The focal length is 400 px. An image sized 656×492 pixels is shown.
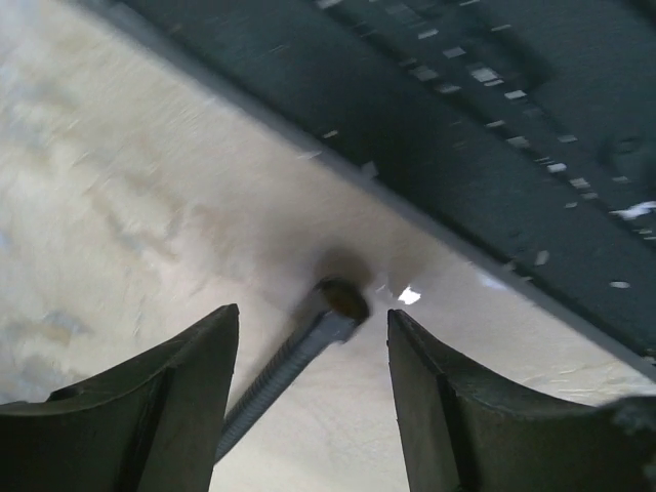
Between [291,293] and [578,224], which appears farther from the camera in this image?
[291,293]

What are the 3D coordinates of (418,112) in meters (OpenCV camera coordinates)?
(0.025, -0.041, 0.120)

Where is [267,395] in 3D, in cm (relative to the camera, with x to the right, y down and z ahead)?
(-3.1, 6.7, 18.4)

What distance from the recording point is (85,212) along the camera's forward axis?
0.156 metres

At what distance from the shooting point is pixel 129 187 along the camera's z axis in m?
0.147

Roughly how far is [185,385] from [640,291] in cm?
15.2

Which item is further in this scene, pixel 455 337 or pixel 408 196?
pixel 455 337

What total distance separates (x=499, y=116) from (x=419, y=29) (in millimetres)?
33

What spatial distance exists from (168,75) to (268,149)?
3.7 cm

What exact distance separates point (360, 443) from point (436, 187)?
0.481 ft

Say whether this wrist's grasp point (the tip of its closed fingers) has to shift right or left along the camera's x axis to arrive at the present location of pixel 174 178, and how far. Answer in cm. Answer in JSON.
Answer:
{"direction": "left", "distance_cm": 4.9}

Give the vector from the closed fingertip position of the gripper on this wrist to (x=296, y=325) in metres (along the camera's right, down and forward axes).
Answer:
(-0.008, 0.008, 0.023)

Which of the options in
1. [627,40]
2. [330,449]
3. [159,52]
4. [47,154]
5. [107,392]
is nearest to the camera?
[107,392]

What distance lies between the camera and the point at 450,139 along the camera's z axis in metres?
0.123

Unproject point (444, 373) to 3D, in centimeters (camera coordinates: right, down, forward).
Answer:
(2.3, 2.7, 8.5)

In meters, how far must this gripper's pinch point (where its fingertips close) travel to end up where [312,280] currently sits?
0.016

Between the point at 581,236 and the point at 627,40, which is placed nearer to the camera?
the point at 627,40

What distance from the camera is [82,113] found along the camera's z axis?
135 millimetres

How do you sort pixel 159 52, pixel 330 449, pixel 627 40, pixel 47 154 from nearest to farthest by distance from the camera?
pixel 627 40 < pixel 159 52 < pixel 47 154 < pixel 330 449

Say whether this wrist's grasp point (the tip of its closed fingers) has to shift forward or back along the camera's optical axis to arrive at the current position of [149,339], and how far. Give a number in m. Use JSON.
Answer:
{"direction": "forward", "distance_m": 0.042}

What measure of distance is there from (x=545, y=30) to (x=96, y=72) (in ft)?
0.434

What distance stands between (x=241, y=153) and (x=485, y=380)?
101 millimetres

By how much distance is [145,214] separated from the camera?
15.3 cm

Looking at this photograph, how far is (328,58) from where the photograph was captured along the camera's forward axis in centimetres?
11.6

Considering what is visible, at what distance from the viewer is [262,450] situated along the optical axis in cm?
22.6

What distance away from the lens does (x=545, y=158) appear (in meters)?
0.118

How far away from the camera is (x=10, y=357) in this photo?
0.213 metres
